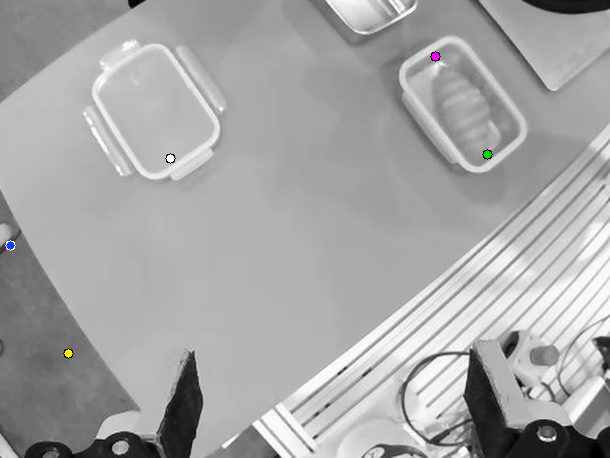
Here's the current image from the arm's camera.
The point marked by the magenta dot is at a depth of 680 millimeters.
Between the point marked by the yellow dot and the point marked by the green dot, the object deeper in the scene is the point marked by the yellow dot.
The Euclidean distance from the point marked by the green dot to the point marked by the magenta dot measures 167 millimeters.
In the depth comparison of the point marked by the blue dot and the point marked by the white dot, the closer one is the point marked by the white dot.
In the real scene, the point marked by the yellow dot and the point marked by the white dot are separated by 1102 millimeters, point to point.
